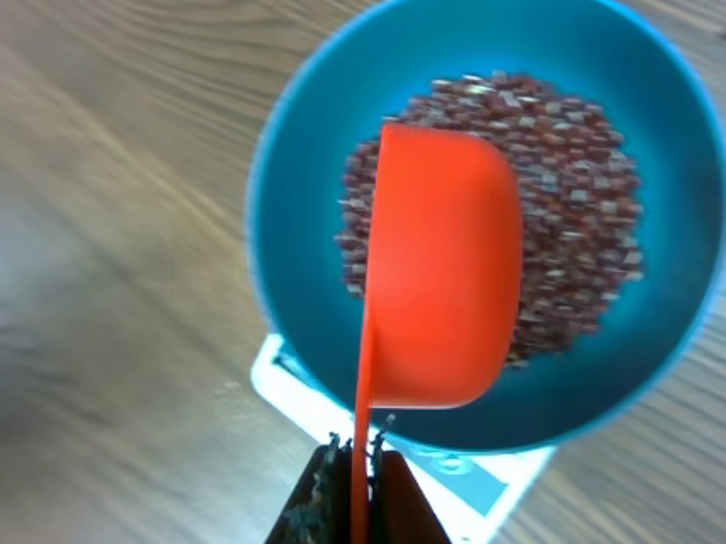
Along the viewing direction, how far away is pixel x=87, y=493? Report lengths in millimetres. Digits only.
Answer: 378
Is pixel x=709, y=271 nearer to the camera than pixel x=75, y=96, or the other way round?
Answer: pixel x=709, y=271
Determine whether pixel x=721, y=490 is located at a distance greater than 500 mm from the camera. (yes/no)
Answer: No
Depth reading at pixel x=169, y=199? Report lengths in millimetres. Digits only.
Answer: 360
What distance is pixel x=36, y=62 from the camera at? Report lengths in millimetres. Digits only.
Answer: 408
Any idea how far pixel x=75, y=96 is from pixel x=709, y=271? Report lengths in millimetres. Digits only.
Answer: 404
